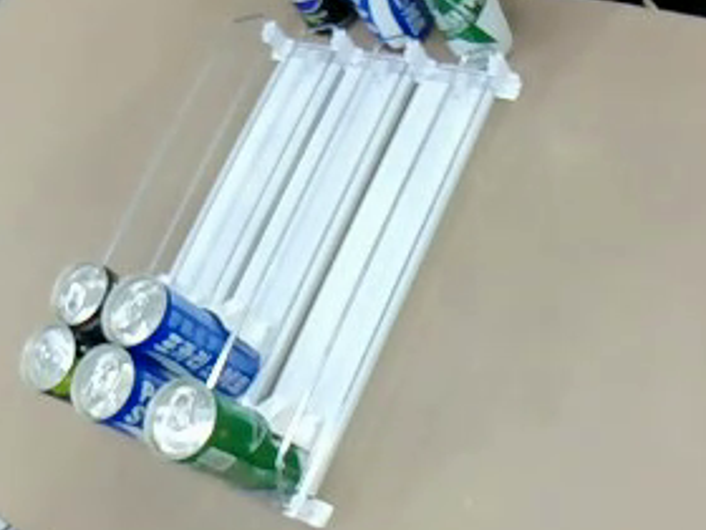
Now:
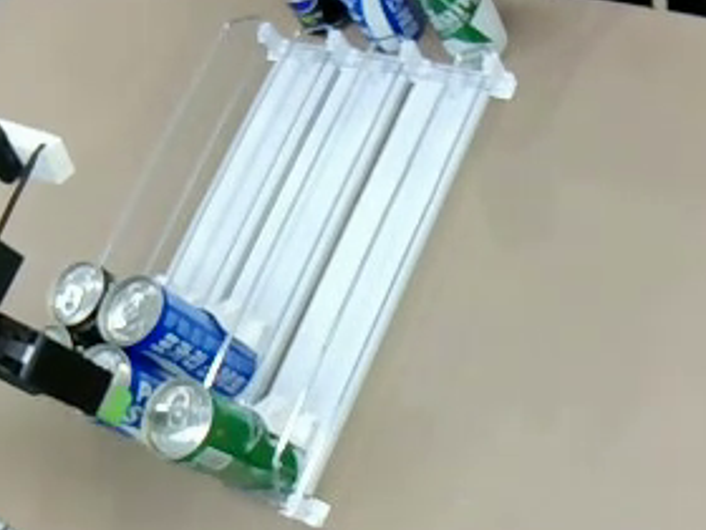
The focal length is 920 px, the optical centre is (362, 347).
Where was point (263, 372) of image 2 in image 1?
[266, 373]
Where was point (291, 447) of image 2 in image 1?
[294, 449]
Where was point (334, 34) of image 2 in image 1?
[338, 33]
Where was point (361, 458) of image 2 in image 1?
[365, 458]
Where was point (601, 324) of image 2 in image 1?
[605, 325]
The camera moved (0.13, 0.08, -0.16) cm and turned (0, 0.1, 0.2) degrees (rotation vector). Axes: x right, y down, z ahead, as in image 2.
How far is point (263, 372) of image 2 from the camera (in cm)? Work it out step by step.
Same point in image 1: (266, 373)
Lens distortion: small
With the camera's turn undone = (266, 373) rotated by (0, -0.1, -0.2) degrees = (264, 373)
Disparity in x = 264 - 263 = 1 px, too small to triangulate
Depth by eye ~ 70.2 cm
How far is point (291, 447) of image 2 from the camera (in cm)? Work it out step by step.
Same point in image 1: (294, 449)
Lens distortion: small
With the camera's turn undone = (294, 449) rotated by (0, -0.1, -0.2) degrees = (293, 449)
Disparity in x = 293 - 291 = 2 px, too small to triangulate
Depth by eye ~ 64.6 cm
